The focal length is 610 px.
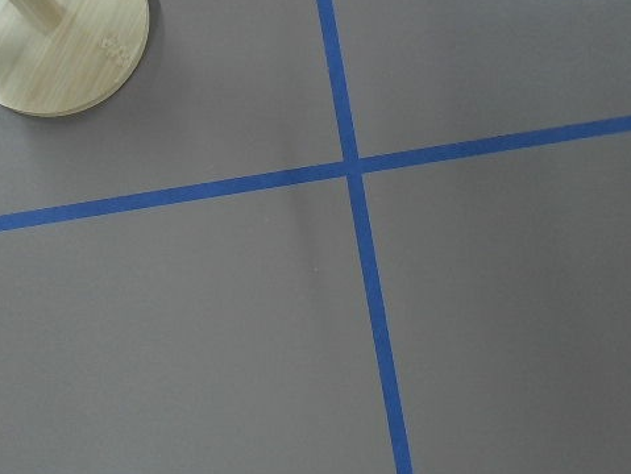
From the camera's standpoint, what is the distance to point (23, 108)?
379 mm

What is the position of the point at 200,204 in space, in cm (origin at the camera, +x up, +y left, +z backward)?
(2.1, 7.3, -38.9)

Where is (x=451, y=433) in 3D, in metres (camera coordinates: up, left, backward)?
(-0.123, -0.084, -0.381)

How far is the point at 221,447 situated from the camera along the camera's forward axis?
0.375 metres

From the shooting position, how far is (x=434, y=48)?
0.405 m

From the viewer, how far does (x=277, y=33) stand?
402 mm

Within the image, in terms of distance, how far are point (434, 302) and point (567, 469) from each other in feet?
0.432

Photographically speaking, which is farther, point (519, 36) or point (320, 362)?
point (519, 36)

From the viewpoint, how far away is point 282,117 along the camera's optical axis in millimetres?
397

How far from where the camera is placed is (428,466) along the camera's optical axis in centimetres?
37.9

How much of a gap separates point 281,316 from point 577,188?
205 millimetres

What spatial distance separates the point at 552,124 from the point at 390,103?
105 mm

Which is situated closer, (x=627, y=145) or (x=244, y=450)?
(x=244, y=450)

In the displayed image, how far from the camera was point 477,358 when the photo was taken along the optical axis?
1.267 feet

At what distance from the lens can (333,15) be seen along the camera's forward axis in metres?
0.405

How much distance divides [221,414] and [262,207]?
0.436 ft

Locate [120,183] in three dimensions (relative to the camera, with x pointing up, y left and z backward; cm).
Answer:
(3.4, 12.5, -38.9)

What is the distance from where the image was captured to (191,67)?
15.67 inches

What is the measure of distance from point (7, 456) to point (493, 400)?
1.003 ft

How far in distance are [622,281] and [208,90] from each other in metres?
0.290
